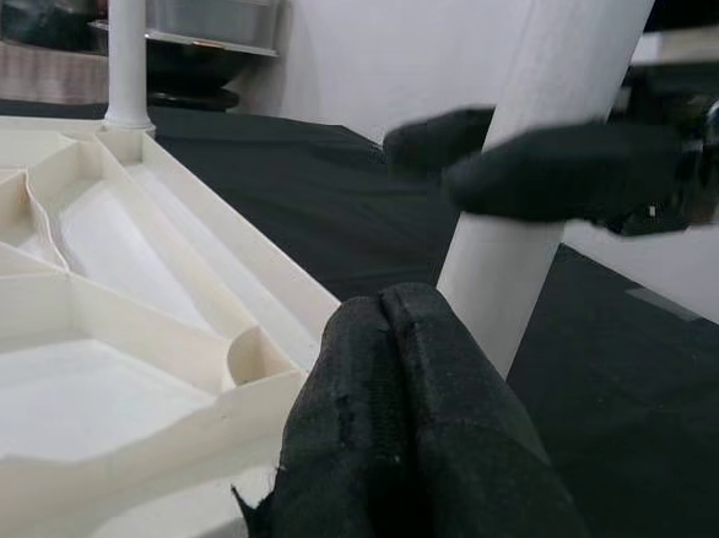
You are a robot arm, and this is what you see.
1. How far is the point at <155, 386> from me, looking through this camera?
Depth: 0.226 meters.
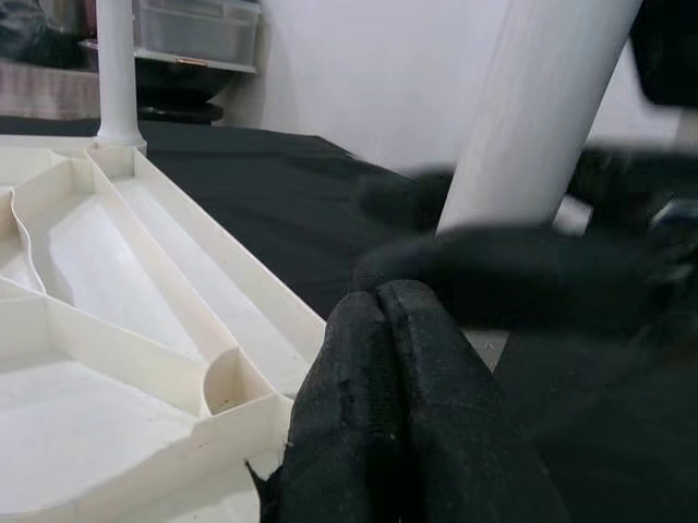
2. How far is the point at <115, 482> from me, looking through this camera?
Depth: 0.139 meters.
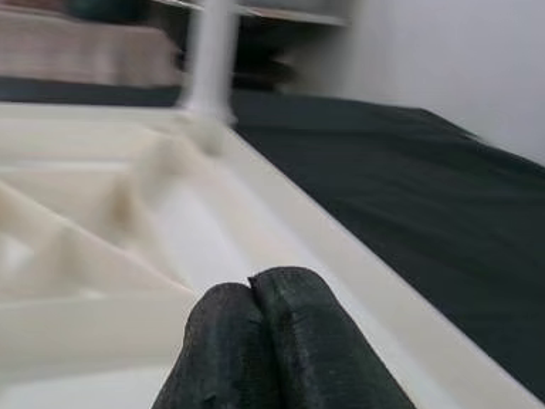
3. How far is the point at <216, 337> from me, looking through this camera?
Depth: 0.074 meters.
